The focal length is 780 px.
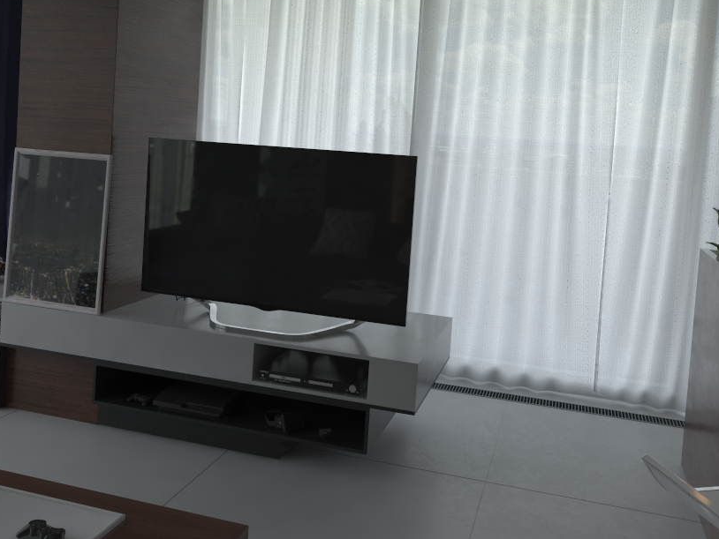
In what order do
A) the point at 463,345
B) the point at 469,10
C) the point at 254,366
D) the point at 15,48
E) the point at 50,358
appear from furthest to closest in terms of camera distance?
the point at 15,48 → the point at 463,345 → the point at 469,10 → the point at 50,358 → the point at 254,366

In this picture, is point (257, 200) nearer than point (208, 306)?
Yes

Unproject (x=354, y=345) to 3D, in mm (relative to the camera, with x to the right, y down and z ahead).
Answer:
(-21, 306, 3244)

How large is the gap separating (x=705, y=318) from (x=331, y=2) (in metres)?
2.68

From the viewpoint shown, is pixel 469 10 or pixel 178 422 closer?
pixel 178 422

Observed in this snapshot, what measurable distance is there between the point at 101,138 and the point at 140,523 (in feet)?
6.11

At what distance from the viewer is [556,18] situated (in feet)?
13.7

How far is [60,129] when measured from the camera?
3.39m

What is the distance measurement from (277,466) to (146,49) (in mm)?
1932

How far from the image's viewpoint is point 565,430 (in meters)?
3.94

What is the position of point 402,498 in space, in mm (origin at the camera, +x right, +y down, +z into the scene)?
(159, 858, 3078)

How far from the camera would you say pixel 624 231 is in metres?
4.27

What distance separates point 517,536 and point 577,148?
7.14 ft

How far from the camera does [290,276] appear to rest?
3.36 m

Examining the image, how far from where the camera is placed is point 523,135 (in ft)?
14.1

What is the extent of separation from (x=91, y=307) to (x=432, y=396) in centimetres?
185

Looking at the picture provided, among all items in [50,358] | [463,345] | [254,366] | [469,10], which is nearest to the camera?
[254,366]

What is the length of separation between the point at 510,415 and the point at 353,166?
1.65 meters

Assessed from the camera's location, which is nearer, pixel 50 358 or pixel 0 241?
pixel 50 358

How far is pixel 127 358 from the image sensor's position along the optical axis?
3393mm

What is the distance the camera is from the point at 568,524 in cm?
299

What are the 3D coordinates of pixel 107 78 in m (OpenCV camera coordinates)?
(-1.10, -0.83, 3.30)

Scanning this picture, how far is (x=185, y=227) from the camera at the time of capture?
3.46 metres
